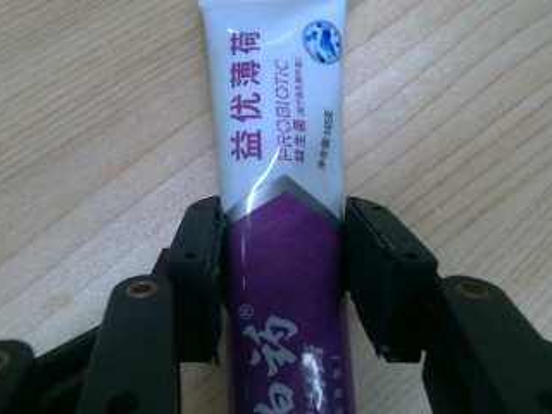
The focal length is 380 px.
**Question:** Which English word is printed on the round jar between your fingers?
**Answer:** It's a tube, not a jar; it says "PROBIOTIC".

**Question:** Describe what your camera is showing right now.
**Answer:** Your two black gripper fingers are on either side of a white and purple toothpaste tube with Chinese writing, above a light wood-grain surface.

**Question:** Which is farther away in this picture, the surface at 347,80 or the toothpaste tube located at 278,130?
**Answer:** surface at 347,80

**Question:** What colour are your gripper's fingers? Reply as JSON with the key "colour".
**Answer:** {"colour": "black"}

